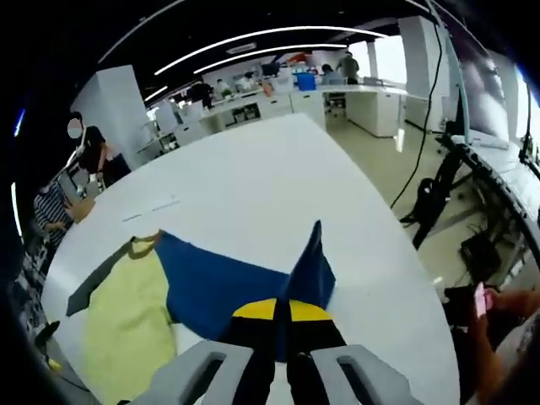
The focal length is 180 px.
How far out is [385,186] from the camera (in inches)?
59.97

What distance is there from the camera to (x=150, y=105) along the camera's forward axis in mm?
3942

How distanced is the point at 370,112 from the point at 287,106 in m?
1.31

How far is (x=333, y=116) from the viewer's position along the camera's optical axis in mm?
3364

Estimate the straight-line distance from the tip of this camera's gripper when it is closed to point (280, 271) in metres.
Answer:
0.11

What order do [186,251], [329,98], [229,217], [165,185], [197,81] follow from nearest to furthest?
[186,251] < [229,217] < [165,185] < [329,98] < [197,81]

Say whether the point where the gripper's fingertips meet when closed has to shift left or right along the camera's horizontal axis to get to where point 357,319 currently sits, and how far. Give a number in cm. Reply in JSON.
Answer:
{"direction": "right", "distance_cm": 7.8}

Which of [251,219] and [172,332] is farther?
[251,219]

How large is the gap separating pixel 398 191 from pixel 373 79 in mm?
3170

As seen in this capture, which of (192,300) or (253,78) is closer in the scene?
(192,300)

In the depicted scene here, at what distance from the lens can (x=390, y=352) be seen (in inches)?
4.92

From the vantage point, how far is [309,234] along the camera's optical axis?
27.0cm

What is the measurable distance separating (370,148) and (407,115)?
1.71 meters

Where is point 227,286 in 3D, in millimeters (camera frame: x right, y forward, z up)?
(-73, 231, -97)

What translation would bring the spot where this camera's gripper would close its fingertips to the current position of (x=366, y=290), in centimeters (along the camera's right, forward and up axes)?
(9.6, 6.1, -3.5)

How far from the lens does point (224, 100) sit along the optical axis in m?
4.04

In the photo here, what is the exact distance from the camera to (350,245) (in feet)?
0.79

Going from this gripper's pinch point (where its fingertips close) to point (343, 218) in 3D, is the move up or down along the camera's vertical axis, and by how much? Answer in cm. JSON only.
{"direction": "up", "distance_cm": 5.2}

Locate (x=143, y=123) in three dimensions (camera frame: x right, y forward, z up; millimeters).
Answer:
(-2365, 2111, 1629)

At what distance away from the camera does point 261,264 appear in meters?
0.25

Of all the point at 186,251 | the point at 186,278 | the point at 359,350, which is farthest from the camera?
the point at 186,251

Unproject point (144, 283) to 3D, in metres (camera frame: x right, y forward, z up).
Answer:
(-0.250, 0.246, -0.124)

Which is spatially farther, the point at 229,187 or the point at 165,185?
the point at 165,185

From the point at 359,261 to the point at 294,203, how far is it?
0.16 meters

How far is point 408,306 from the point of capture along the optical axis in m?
0.15

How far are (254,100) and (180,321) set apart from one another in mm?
2321

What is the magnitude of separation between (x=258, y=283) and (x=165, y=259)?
0.19 m
